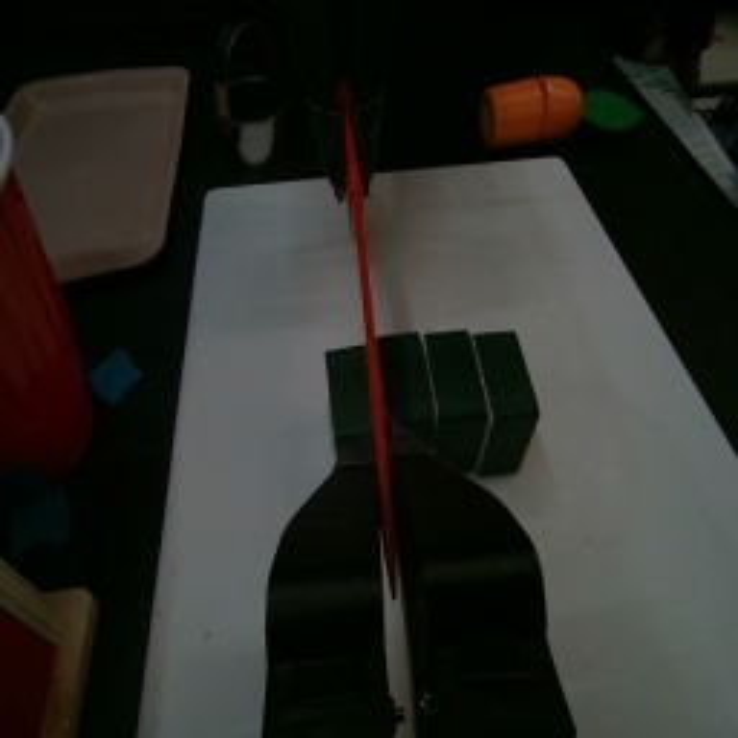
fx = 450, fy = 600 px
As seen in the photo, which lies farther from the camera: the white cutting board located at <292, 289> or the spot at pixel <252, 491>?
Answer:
white cutting board located at <292, 289>
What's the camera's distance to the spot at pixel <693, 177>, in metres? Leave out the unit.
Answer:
0.356
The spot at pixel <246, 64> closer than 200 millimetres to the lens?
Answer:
No.
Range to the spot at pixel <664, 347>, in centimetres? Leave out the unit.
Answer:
25.7
